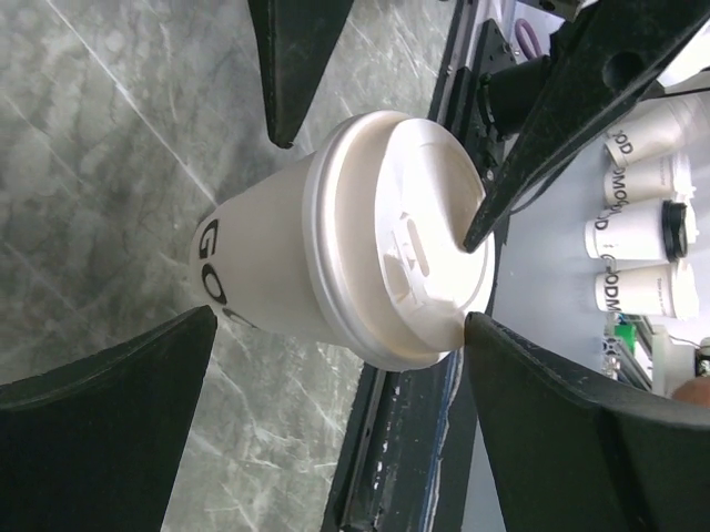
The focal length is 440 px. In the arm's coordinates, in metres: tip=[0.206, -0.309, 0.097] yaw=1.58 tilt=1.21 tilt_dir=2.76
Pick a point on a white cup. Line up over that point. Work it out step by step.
White cup: at (338, 252)
Going straight down, the gripper lands at: (336, 320)
Offset right in the image ≈ -0.022 m
Offset up in the image ≈ 0.017 m
Image right, in the arm's axes = (cos(yaw), sin(yaw)) = (cos(1.58), sin(1.58)) = (-0.009, 1.000)
Image up, in the arm's axes = (-sin(yaw), cos(yaw)) = (-1.000, -0.009)
Move = offset right × image right + offset up × image up = -0.022 × (-0.009, 1.000) + 0.017 × (-1.000, -0.009) = (-0.017, -0.022) m
Goal = tip + move = (0.206, -0.309) + (-0.017, -0.022) = (0.189, -0.331) m
Length of the move = √((-0.017)² + (-0.022)²) = 0.028 m
Already lined up (within 0.02 m)? 0.028 ≥ 0.02, so no
